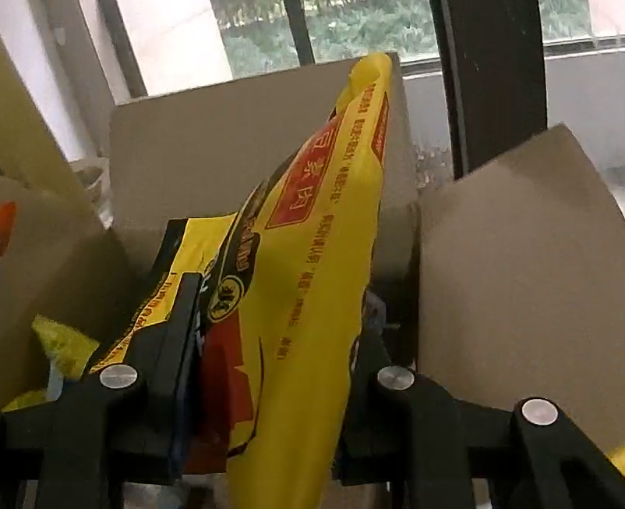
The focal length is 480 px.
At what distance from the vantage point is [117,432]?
74mm

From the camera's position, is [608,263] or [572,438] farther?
[608,263]

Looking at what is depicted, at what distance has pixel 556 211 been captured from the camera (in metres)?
0.222

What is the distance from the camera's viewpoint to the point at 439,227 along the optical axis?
0.291 m

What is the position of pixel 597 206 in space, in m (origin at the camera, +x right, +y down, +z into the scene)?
(0.138, -0.016, 0.203)

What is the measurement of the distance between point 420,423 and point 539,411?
23mm

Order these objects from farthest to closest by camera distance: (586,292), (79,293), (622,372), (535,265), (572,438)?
1. (79,293)
2. (535,265)
3. (586,292)
4. (622,372)
5. (572,438)

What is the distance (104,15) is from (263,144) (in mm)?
1709

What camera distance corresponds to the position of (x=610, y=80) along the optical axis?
148.1 centimetres

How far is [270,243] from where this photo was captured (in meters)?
0.104

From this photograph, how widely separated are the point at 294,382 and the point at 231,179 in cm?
30.1

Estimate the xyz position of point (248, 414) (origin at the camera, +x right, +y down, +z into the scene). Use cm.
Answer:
(-1.1, 3.0, 8.5)

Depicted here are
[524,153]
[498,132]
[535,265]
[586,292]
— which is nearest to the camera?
[586,292]

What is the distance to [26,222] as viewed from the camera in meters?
0.350

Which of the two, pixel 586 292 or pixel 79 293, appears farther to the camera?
pixel 79 293

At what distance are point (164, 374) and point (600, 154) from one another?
79.63 inches

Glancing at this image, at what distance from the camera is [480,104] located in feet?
1.008

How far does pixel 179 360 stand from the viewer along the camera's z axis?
0.090 meters

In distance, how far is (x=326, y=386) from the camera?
0.082 metres

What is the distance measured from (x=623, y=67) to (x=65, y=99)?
2225 millimetres

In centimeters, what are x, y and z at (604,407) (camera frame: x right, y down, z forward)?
(10.0, 5.7, 13.8)

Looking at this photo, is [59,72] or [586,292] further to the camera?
[59,72]

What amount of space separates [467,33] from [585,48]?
161.4 cm
